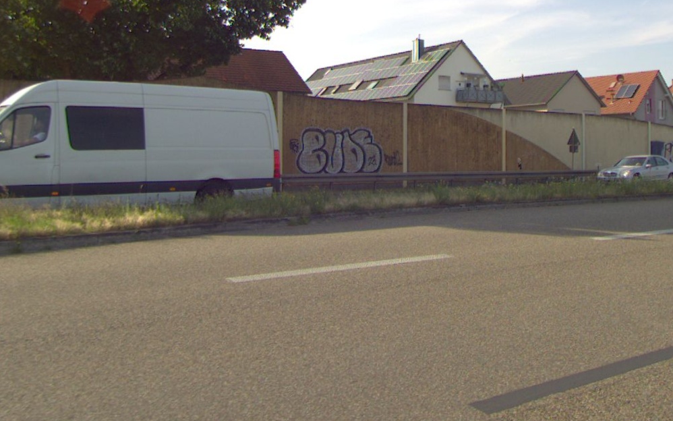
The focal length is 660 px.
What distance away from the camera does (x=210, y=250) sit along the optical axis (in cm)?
813

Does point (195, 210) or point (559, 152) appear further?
point (559, 152)

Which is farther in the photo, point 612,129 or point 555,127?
point 612,129

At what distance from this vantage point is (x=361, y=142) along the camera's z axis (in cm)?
2684

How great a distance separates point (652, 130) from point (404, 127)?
61.2ft

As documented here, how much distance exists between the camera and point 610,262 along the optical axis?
8.00 m

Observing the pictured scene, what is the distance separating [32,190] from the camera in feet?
39.3

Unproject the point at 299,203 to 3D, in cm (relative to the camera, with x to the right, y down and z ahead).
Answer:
(-66, -13, 1187)

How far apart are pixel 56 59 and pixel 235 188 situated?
14885 millimetres

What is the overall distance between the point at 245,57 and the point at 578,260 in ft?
145

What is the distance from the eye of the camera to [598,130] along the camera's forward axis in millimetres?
35376

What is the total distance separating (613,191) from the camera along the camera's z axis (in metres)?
17.0

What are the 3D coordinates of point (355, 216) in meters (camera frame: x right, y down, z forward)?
(0.32, 0.09, 11.59)

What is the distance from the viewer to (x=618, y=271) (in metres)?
7.34

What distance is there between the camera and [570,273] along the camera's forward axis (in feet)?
23.8

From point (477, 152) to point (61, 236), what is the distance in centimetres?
2415

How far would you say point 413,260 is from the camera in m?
7.79

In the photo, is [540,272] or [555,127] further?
[555,127]

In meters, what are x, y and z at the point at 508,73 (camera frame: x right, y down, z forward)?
(19.18, -14.67, 72.71)

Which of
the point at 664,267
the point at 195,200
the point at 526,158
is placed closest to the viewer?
the point at 664,267

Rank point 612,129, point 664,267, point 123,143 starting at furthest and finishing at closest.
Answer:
1. point 612,129
2. point 123,143
3. point 664,267

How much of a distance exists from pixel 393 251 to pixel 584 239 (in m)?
3.10

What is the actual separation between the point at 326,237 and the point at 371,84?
5260 centimetres
